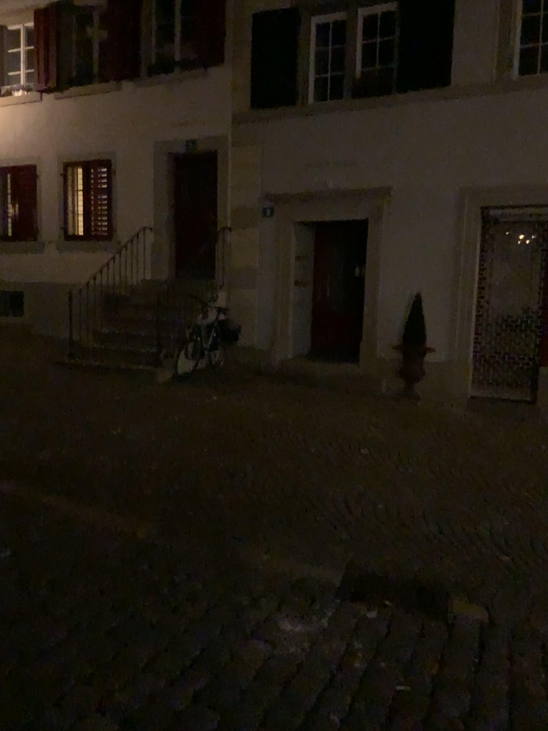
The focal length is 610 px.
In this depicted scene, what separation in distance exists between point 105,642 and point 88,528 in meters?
1.23

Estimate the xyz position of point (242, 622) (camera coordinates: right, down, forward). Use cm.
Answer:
(-13, 117, 269)

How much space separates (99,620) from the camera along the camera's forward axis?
2.57 m

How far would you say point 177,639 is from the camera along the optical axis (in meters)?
2.49

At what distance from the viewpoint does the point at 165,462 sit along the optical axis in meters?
4.96

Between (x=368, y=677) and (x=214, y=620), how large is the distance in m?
0.71

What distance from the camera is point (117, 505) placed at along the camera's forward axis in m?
3.96

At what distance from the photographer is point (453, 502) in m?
4.60

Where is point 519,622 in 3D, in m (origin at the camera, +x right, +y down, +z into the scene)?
(1.21, 1.30, 2.98)

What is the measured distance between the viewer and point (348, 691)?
7.46 ft

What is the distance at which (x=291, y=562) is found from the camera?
3.37m

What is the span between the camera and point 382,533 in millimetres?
3928

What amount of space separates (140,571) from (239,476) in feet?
5.79

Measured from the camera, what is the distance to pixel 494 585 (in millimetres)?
3363

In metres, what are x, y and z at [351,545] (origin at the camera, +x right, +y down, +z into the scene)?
(0.48, 1.14, 3.70)
